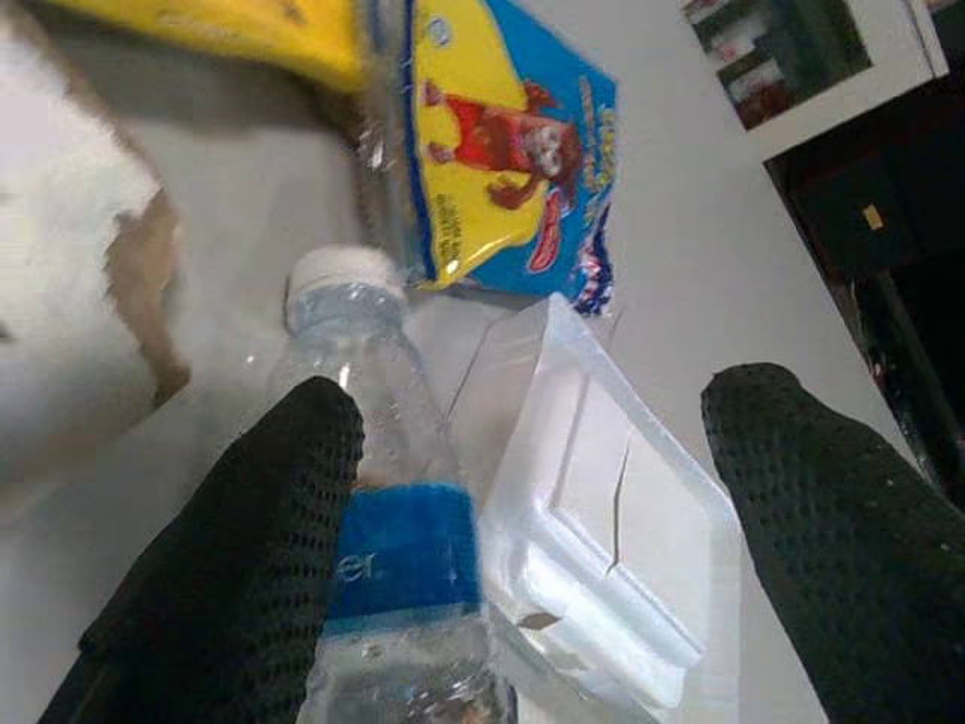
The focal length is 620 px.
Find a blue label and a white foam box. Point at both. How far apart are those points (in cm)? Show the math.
Blue label: at (407, 539), depth ≈ 11.8 cm
White foam box: at (611, 536), depth ≈ 19.2 cm
Offset in the image plane ≈ 5.8 cm
Depth offset = 19.2 - 11.8 = 7.4 cm
Straight-line distance = √(offset in the image plane² + depth offset²) = √(5.8² + 7.4²) = 9.4 cm
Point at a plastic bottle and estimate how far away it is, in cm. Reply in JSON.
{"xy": [403, 644], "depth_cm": 11.4}
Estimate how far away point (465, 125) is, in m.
0.177
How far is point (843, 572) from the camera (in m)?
0.066
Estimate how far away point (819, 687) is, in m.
0.071
